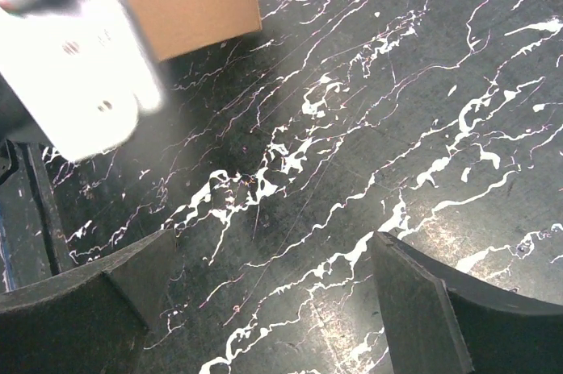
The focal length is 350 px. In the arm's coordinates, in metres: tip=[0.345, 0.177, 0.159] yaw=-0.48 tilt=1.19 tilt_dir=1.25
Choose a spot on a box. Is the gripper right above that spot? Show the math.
Box: at (184, 24)
Where the gripper would land: (344, 266)
Offset right in the picture ≈ -0.088 m
Offset up in the picture ≈ 0.174 m
Picture right, in the arm's axes = (cos(yaw), sin(yaw)) = (cos(-0.48), sin(-0.48)) = (0.887, -0.462)
Picture up, in the arm's axes = (-sin(yaw), cos(yaw)) = (0.462, 0.887)
Move = offset right × picture right + offset up × picture up = -0.088 × (0.887, -0.462) + 0.174 × (0.462, 0.887) = (0.002, 0.195) m
Target = tip + move = (0.345, 0.177) + (0.002, 0.195) = (0.347, 0.372) m
Distance to move = √(0.002² + 0.195²) = 0.195 m
Lined up (within 0.02 m)? 0.195 ≥ 0.02, so no
